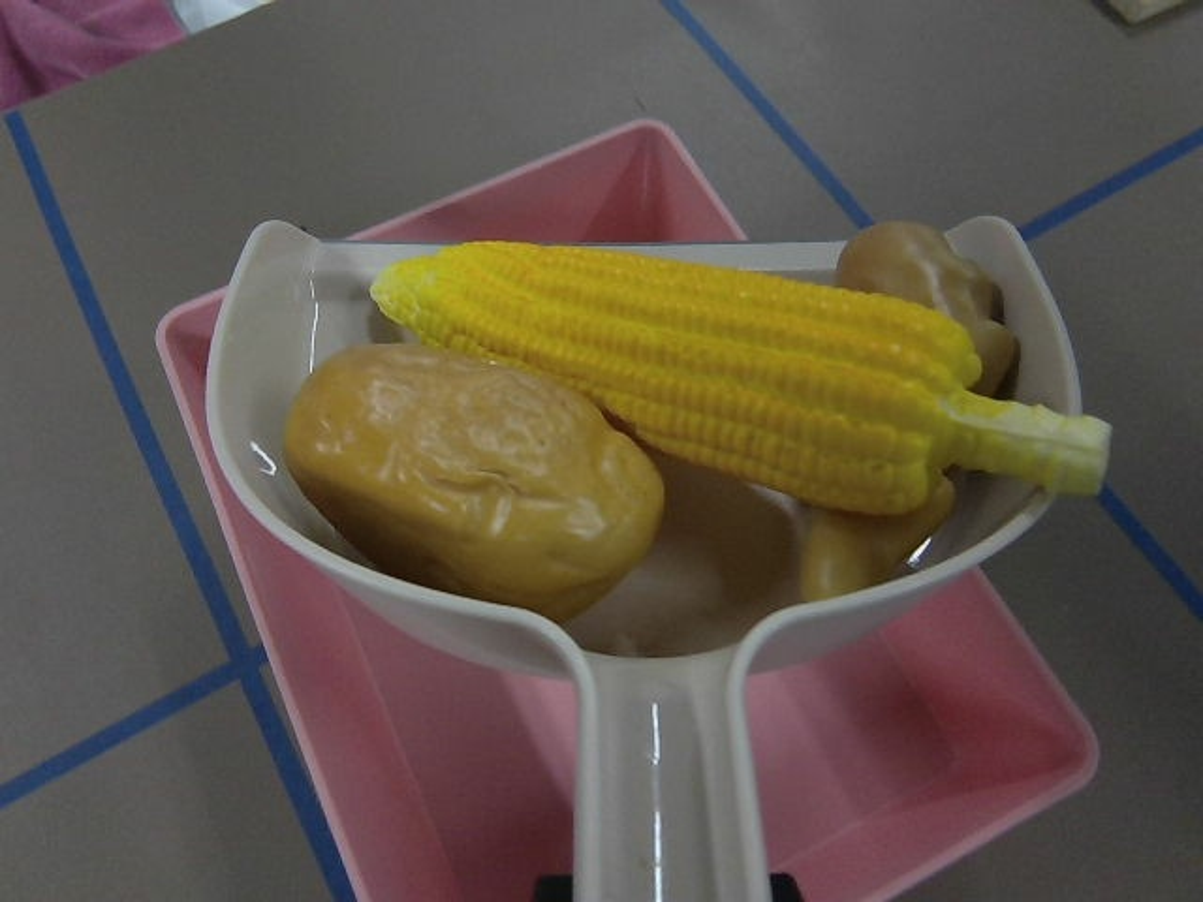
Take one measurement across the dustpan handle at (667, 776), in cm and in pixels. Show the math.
Real span ≈ 2.6 cm
Edges: (578, 776), (752, 776)
Apparent span = 752 − 578 = 174 px
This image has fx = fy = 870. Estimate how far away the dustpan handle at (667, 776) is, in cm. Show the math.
Depth = focal length × real span / apparent span = 870 × 2.6 / 174 = 13.0 cm
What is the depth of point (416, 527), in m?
0.175
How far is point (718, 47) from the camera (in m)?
0.549
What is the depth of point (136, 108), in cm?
54.1
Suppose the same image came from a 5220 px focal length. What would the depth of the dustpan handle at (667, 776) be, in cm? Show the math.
Depth = focal length × real span / apparent span = 5220 × 2.6 / 174 = 78.0 cm
